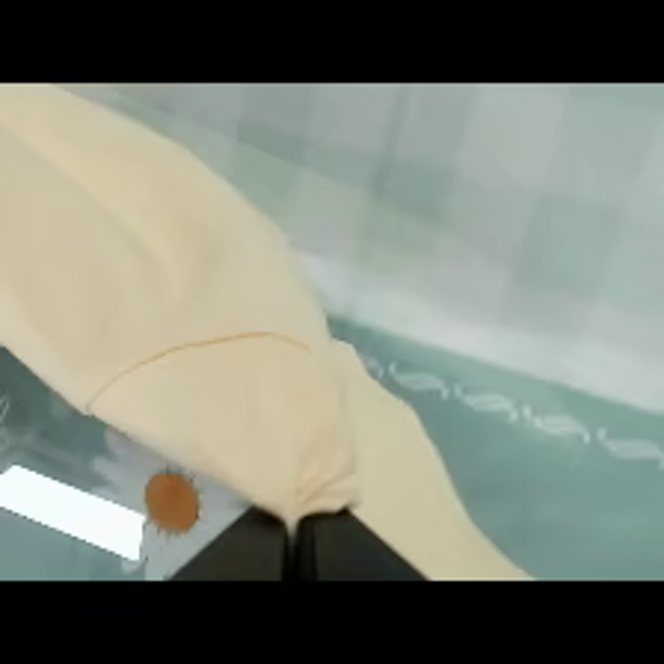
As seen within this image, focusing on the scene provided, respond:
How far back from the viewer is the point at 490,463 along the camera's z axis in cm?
36.0

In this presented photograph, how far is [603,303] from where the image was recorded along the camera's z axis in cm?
32.7

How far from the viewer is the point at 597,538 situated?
1.136 feet

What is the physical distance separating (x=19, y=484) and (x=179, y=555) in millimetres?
128

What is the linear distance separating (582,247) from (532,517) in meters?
0.140

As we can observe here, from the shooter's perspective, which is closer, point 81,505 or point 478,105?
point 478,105

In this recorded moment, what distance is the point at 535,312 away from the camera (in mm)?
339

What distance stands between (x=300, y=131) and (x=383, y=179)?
0.174ft

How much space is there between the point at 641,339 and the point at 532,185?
90mm

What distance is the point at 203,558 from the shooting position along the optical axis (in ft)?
0.459

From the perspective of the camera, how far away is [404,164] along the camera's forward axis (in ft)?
1.148

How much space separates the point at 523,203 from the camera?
0.333 meters

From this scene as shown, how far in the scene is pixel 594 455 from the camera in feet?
1.119

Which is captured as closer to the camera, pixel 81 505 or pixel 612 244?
pixel 612 244

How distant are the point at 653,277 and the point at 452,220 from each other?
9.7 centimetres

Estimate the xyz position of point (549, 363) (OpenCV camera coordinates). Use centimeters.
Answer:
(13.1, -0.3, 34.1)

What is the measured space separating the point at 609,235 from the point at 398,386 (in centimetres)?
12.6

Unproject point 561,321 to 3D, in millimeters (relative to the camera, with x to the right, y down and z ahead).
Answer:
(135, -23, 335)

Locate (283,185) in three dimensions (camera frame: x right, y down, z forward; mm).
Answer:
(-3, -101, 374)

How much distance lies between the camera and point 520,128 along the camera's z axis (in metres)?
0.328
